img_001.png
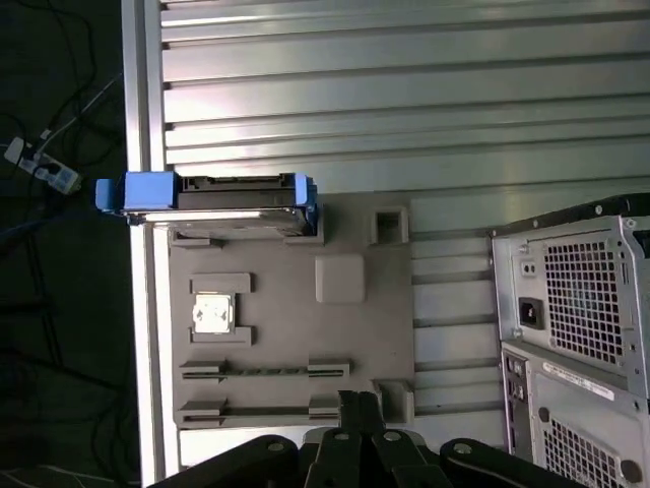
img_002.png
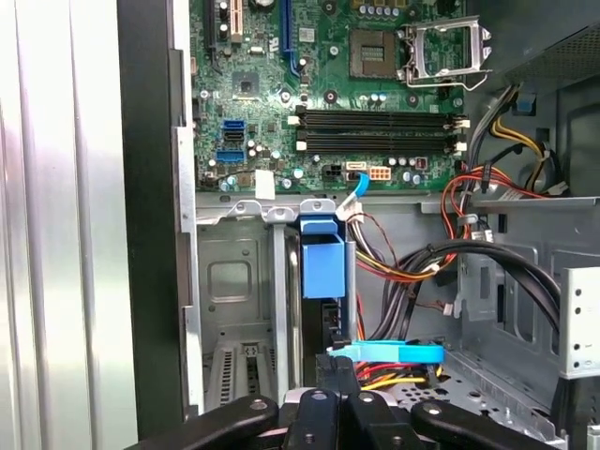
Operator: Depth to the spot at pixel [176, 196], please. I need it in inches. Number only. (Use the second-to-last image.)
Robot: 8.6
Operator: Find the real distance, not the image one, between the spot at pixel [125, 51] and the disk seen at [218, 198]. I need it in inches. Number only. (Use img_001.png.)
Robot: 10.4
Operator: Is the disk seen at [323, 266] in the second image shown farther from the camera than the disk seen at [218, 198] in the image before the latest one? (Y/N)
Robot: N
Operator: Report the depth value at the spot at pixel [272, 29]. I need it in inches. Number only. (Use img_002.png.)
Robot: 12.5
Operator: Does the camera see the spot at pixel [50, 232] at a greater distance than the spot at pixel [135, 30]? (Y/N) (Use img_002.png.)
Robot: Y
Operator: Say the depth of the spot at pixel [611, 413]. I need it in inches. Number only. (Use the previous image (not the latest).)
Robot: 8.7
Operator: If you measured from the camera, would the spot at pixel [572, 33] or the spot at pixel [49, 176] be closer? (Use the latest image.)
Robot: spot at pixel [572, 33]
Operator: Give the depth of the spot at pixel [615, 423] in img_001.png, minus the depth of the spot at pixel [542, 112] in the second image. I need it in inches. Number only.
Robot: -6.0
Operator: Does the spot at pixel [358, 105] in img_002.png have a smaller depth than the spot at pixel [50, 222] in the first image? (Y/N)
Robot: Y
